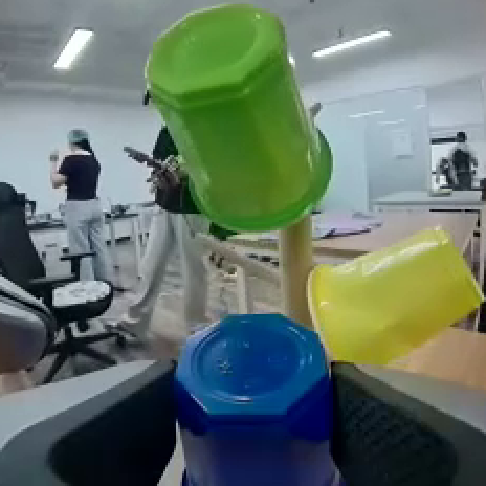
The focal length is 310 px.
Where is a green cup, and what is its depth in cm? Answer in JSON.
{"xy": [223, 86], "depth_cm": 9.1}
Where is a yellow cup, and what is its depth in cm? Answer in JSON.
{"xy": [382, 302], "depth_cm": 14.8}
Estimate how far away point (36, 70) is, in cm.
414.1
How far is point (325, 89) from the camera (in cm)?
551.3
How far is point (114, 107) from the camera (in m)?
5.135
